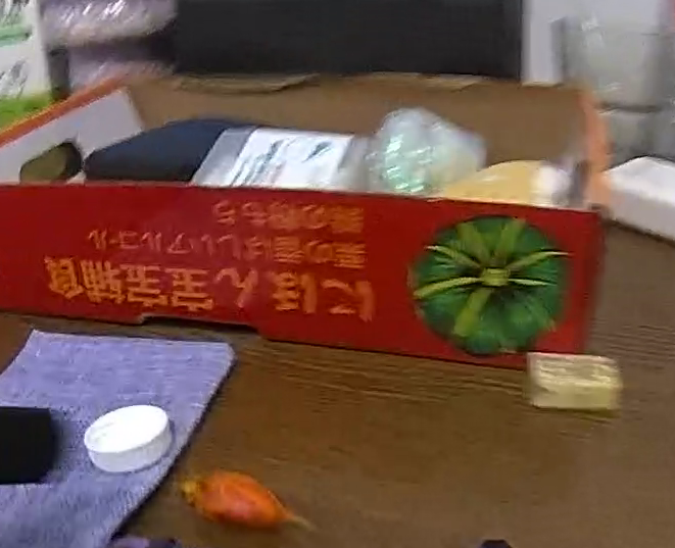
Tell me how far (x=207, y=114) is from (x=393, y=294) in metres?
0.296

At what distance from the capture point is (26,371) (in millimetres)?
306

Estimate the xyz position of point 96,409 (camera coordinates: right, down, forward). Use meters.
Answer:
(-0.092, 0.051, 0.277)

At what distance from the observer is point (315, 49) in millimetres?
549

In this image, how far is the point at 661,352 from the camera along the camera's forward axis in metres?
0.309

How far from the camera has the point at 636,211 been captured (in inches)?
16.68

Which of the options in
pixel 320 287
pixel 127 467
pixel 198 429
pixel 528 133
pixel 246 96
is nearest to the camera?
pixel 127 467

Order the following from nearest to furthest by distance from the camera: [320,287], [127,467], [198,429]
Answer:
[127,467], [198,429], [320,287]

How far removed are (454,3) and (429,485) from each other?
0.367 m

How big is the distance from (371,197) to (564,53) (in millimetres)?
310

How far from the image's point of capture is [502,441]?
10.23 inches

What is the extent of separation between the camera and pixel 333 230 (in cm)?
29.1

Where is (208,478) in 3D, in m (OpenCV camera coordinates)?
(-0.040, 0.063, 0.228)

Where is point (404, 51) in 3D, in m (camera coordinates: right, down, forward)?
(0.047, -0.159, 0.525)

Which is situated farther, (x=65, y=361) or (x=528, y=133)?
(x=528, y=133)

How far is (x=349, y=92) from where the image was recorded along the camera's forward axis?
0.508 m

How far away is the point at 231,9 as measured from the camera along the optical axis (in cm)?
55.5

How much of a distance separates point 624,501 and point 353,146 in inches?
9.22

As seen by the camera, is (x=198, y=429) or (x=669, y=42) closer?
(x=198, y=429)

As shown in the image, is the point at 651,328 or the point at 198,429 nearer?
the point at 198,429

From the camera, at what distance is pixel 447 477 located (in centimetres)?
24.4

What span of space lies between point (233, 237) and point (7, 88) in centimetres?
48.2

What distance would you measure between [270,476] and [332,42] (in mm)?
379
